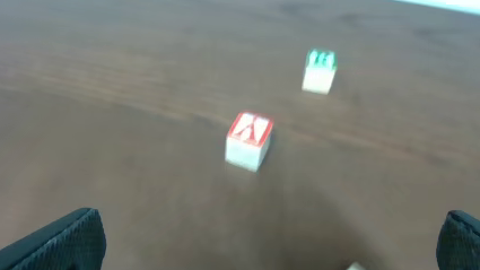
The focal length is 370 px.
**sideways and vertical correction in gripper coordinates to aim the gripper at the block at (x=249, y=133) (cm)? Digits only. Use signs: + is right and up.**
-1.5, -8.2

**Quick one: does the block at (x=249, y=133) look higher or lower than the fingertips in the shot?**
higher

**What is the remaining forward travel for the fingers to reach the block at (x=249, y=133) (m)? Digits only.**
0.183

